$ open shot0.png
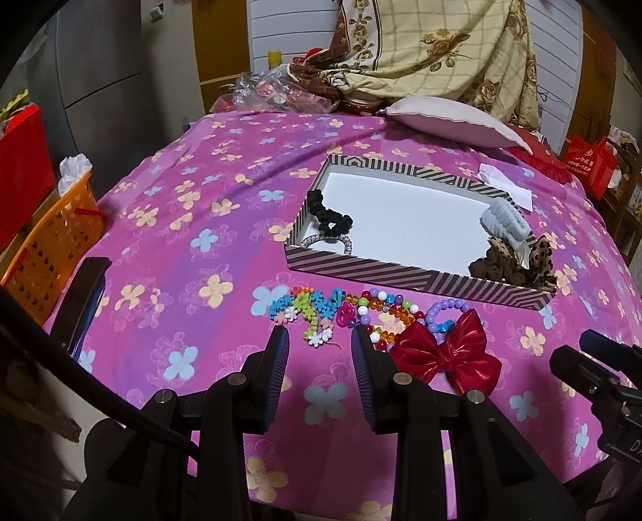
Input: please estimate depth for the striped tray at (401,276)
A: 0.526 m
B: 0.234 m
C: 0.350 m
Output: B
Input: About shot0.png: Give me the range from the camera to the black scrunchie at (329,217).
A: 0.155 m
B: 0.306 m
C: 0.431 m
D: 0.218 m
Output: B
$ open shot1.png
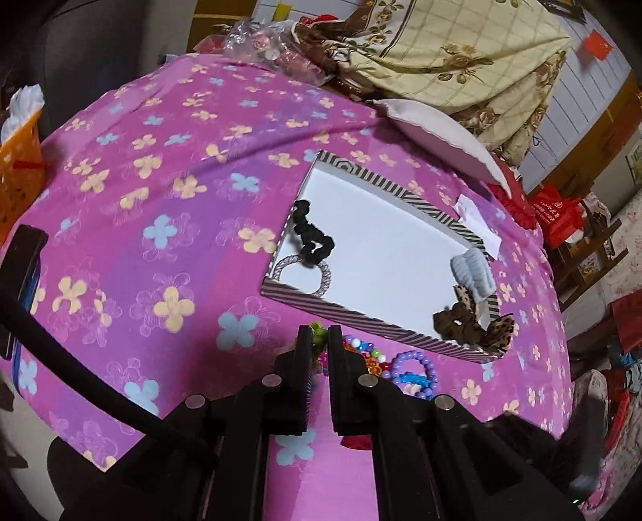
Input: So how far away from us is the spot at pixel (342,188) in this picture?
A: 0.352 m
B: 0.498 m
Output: A
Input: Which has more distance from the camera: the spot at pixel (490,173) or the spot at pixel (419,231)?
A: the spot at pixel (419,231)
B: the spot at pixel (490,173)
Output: B
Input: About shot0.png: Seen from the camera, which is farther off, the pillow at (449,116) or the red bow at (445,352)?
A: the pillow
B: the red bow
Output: A
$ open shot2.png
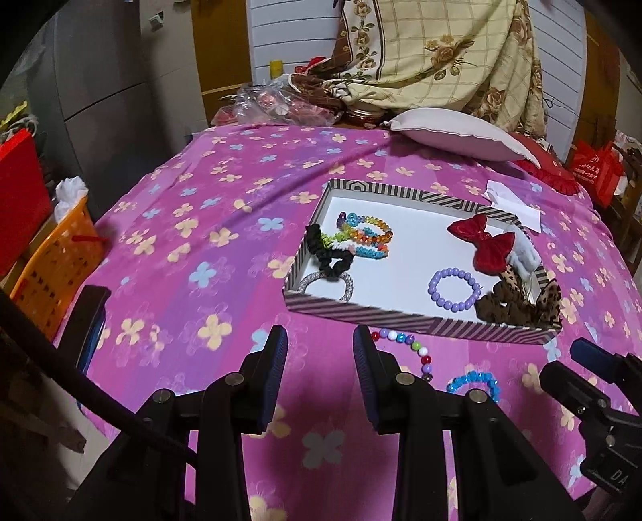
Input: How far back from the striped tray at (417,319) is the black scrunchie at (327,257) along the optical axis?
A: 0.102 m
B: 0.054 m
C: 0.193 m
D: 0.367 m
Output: B
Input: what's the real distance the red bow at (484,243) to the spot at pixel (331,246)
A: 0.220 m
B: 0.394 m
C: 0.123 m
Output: A
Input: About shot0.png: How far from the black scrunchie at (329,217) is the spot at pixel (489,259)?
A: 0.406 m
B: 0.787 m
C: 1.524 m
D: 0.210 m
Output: D
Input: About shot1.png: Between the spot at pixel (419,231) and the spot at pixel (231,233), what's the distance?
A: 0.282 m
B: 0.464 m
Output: A
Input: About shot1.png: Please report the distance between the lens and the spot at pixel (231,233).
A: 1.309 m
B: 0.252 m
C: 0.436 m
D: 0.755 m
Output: B
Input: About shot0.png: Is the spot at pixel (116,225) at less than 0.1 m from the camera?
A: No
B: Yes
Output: A
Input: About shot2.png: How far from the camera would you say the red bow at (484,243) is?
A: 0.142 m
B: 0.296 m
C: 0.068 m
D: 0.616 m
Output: B
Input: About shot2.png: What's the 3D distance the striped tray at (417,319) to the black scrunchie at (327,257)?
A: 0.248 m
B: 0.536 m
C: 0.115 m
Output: C
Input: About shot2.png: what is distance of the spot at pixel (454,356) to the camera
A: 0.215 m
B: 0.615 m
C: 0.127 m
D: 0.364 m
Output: A
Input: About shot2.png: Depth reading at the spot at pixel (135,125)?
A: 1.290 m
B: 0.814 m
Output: B
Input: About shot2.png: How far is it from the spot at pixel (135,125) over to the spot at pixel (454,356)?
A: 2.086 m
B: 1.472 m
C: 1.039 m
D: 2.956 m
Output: B
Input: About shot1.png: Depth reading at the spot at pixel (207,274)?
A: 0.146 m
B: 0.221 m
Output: B
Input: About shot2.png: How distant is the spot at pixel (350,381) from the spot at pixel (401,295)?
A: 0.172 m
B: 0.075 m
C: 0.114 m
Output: C
